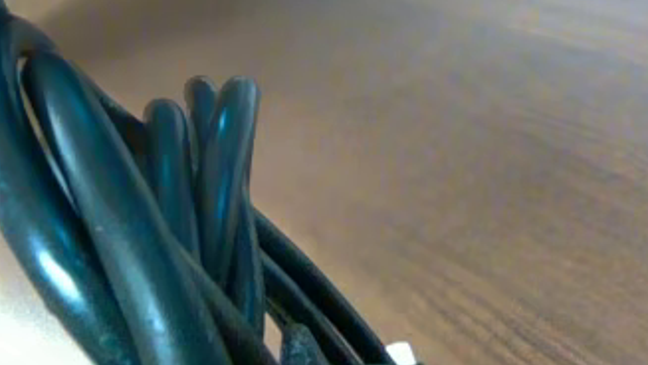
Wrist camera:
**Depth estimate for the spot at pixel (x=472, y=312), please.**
18 inches

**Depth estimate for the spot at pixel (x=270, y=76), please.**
27 inches

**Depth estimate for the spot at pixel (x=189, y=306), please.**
3 inches

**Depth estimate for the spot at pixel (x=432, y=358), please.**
17 inches

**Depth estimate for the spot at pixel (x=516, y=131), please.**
21 inches

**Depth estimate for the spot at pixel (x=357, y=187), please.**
21 inches

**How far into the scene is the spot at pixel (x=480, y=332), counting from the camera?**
17 inches

